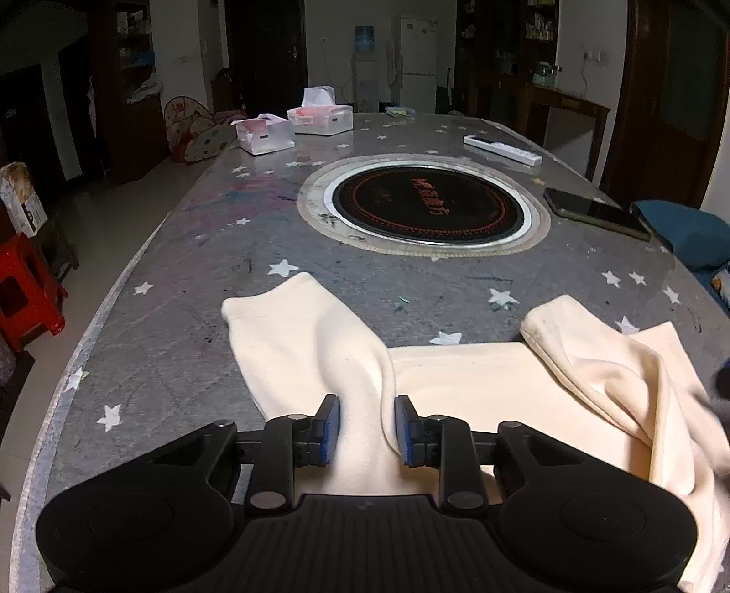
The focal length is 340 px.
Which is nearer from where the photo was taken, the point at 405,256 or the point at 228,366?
the point at 228,366

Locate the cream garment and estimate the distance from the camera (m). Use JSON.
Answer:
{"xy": [479, 388], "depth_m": 0.183}

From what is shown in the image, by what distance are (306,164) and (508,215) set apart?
1.030ft

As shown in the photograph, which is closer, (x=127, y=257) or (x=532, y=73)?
(x=127, y=257)

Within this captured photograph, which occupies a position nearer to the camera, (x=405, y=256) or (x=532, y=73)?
(x=405, y=256)

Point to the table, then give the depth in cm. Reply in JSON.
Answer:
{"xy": [183, 283], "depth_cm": 27.4}

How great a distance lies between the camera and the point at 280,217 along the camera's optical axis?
0.35m

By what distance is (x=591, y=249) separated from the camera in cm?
31.4

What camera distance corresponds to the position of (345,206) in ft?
1.24

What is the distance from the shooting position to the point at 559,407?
174 mm

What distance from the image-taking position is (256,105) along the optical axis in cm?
372.1

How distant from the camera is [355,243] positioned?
0.31 meters

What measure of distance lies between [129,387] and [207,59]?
4345mm

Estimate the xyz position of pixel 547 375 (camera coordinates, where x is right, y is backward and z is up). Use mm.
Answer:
(113, -189, -35)

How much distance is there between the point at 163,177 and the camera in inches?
100.90

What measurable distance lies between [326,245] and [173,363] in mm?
172

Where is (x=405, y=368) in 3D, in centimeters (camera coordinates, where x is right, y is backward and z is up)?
(2.2, -19.3, -2.8)

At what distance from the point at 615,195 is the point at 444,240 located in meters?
2.40

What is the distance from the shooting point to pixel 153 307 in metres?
0.25
